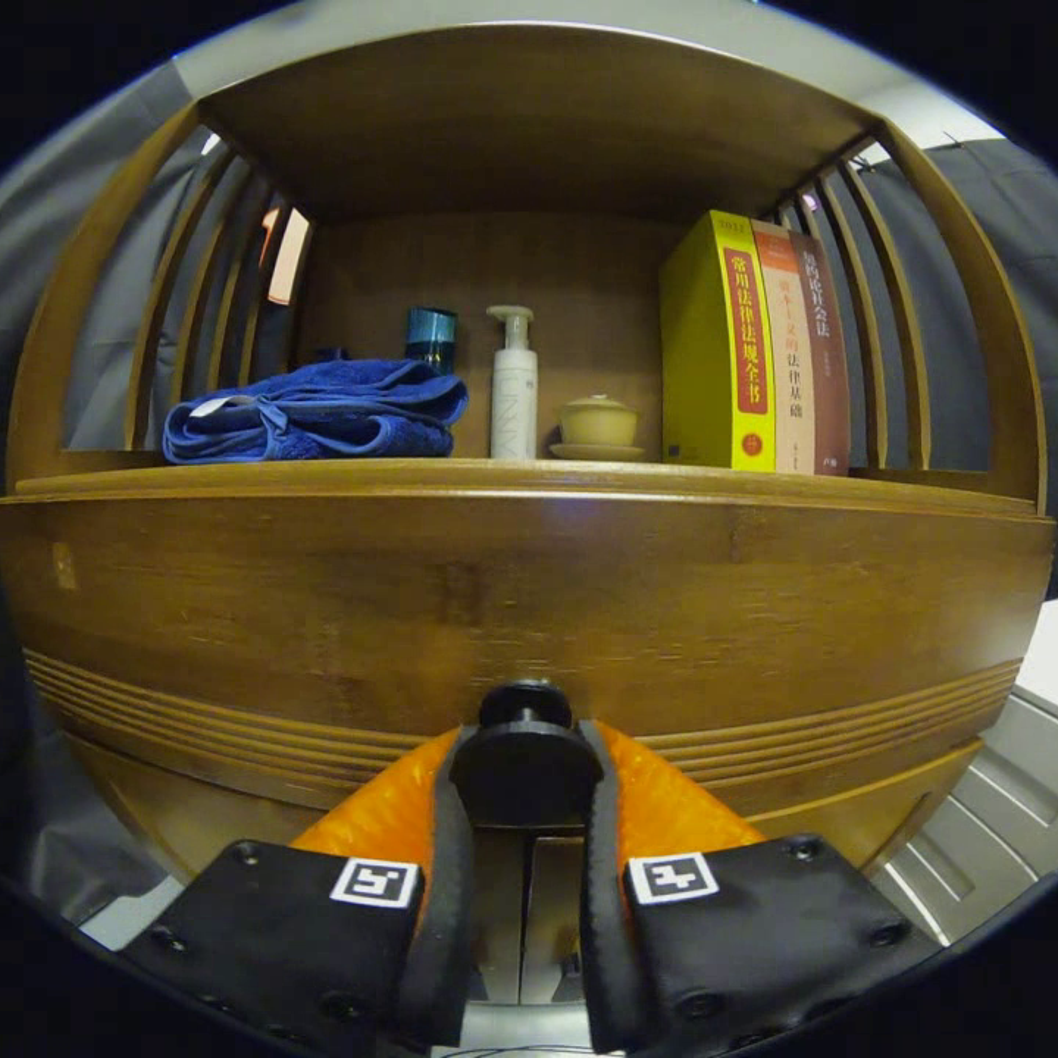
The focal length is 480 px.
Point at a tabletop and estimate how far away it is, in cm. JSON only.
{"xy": [517, 476], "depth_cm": 13.7}
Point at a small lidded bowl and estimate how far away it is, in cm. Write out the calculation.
Location: (597, 426)
Endpoints: (559, 427), (638, 427)
Span in pixels = 638 - 559 = 79 px
Actual span ≈ 7.9 cm
Depth = focal length * actual span / span in pixels = 480 * 7.9 / 79 = 48.0 cm
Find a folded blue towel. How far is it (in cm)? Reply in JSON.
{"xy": [318, 412], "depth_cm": 24.2}
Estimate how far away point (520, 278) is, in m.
0.51
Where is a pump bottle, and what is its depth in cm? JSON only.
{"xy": [513, 385], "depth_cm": 48.4}
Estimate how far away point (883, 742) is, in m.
0.16
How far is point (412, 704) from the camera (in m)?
0.15
